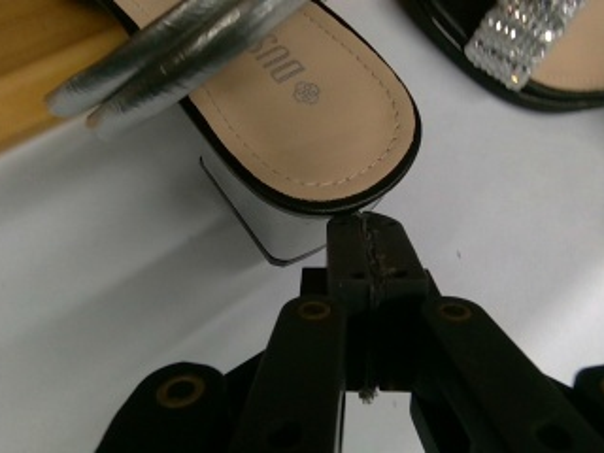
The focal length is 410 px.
- the sandal at pixel <323, 114> distance from lens: 109 millimetres
- depth of the spot at pixel <263, 304>: 161 millimetres
- farthest of the spot at pixel <484, 229> and the spot at pixel <65, 250>: the spot at pixel <484, 229>
- the sandal at pixel <323, 114>–the spot at pixel <484, 229> distance: 111 millimetres
- the spot at pixel <287, 108> camera range: 109 millimetres
- depth of the spot at pixel <323, 172>: 101 millimetres
- the spot at pixel <210, 310> distance from viewpoint: 158 millimetres
